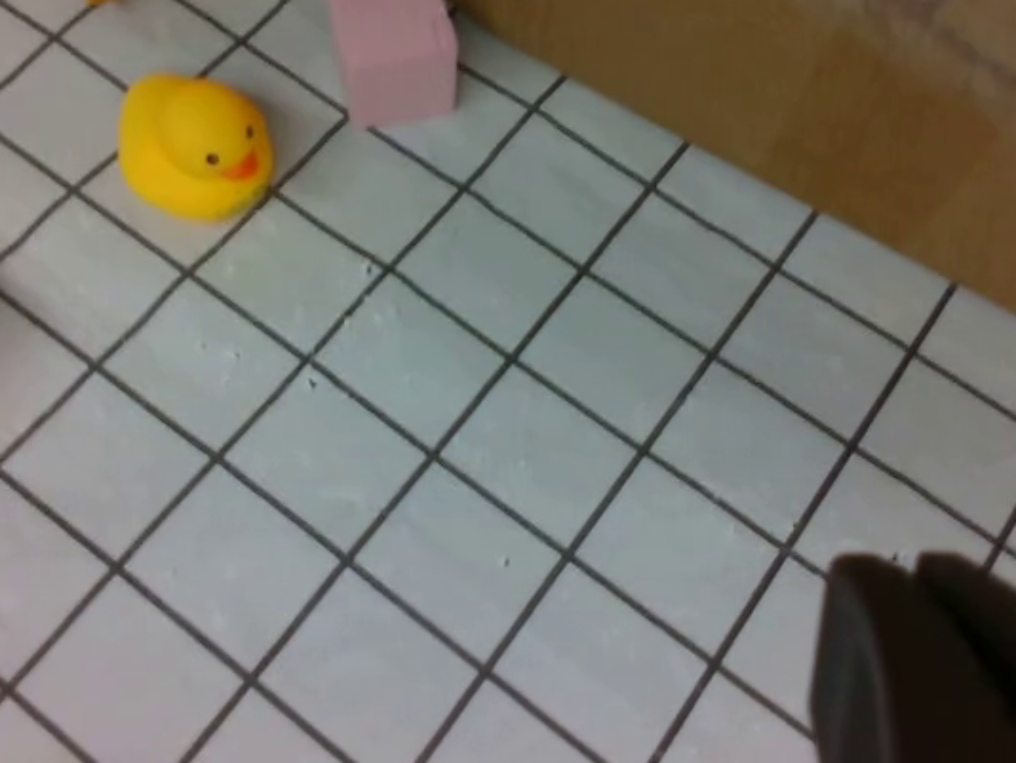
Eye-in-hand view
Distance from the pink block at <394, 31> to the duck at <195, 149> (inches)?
2.9 inches
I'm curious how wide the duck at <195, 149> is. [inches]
1.9 inches
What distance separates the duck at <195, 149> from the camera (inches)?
13.2 inches
